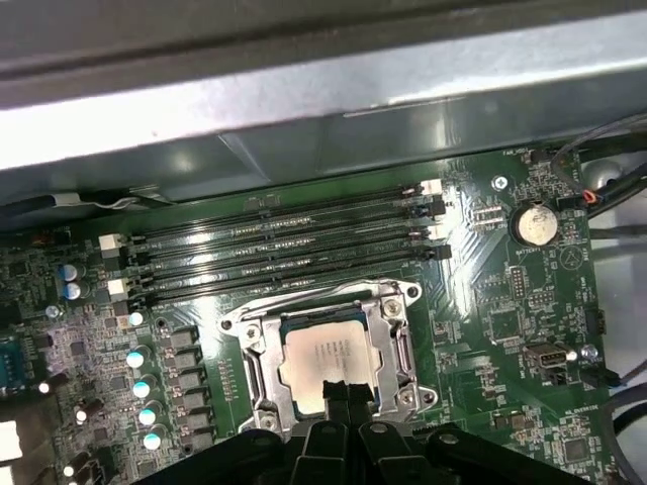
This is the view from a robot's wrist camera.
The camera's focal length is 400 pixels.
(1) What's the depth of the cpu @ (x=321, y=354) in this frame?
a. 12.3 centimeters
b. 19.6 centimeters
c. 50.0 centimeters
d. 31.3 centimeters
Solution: b.
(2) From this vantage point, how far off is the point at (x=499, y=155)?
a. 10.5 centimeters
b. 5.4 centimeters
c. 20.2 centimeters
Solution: c.
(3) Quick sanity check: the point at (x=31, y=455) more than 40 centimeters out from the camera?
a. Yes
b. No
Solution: b.
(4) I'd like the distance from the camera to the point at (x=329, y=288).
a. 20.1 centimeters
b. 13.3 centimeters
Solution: a.
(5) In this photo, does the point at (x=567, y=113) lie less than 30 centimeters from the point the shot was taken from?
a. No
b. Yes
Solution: b.
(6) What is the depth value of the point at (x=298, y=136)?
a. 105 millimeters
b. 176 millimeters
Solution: a.
